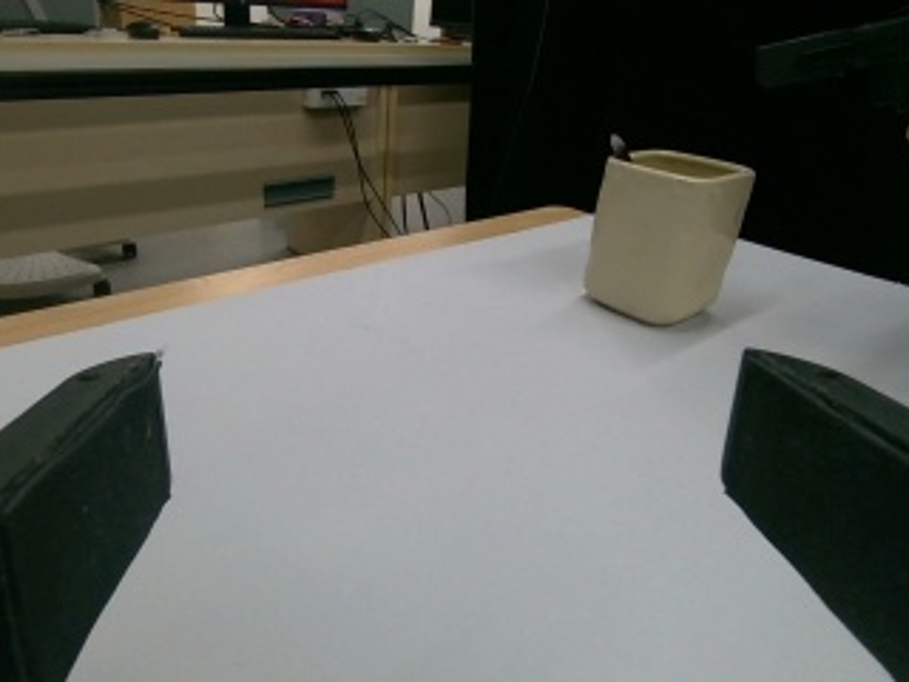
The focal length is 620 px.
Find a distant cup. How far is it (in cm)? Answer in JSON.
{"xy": [668, 237], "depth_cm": 41.0}
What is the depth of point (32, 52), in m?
1.144
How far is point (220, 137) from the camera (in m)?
1.461
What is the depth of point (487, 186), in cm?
157.1
